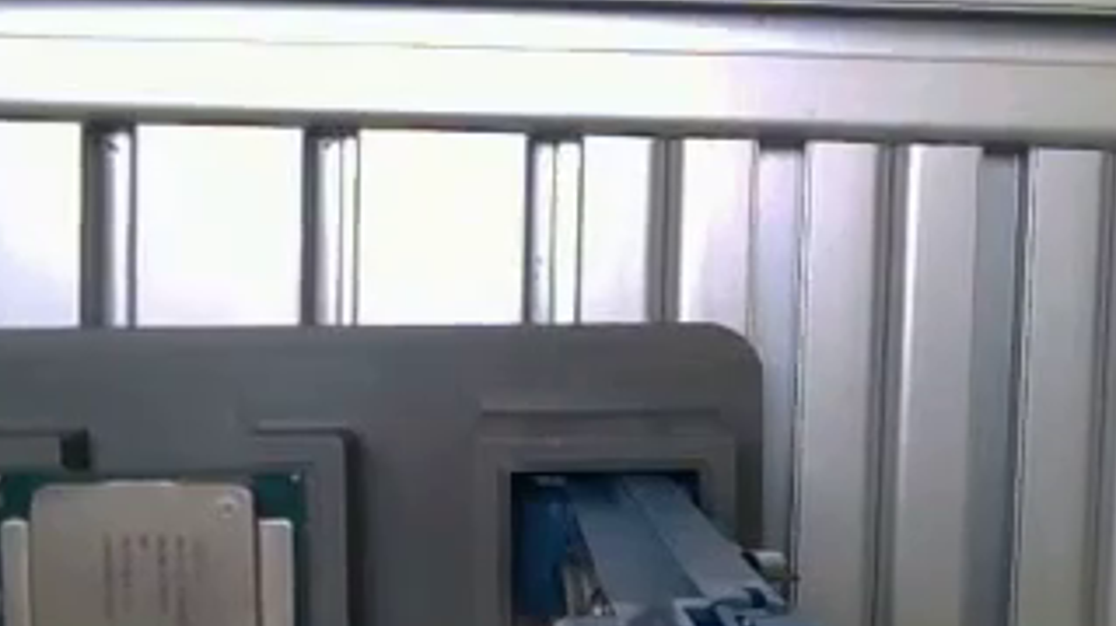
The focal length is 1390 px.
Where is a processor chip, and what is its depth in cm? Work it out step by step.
Location: (141, 564)
Edge pixels: (29, 606), (260, 606)
Span in pixels = 260 - 29 = 231 px
Physical span: about 3.8 cm
Distance from the camera = focal length * physical span / span in pixels = 1390 * 3.8 / 231 = 22.9 cm
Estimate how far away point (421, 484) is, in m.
0.239
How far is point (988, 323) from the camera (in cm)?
24.8
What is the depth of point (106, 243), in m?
0.246
